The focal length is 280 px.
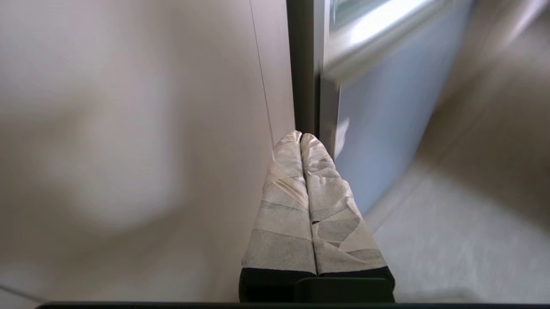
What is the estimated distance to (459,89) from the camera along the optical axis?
5.096 feet

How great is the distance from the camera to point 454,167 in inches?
50.12

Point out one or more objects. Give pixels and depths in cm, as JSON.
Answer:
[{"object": "cream cabinet", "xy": [129, 129], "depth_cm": 35.1}]

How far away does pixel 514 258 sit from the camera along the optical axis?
1.03 metres

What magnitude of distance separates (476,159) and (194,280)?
130.8 cm

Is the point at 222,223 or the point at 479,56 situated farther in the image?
the point at 479,56

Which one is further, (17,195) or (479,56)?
(479,56)

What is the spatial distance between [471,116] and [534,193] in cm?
45.5

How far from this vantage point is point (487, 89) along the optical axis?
1.54m

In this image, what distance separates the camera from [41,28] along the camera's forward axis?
246 mm

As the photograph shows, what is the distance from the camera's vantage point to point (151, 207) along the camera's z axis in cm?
44.8

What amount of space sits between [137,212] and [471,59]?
1617 millimetres

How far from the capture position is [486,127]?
139.2 cm

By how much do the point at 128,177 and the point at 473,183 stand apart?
1.35 meters

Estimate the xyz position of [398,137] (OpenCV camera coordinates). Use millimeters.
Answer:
(393, -59, 900)

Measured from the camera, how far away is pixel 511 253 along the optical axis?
1041 mm

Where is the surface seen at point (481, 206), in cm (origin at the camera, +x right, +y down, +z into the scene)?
(84.7, 20.7, 115.5)

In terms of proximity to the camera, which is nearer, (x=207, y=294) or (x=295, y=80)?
(x=295, y=80)
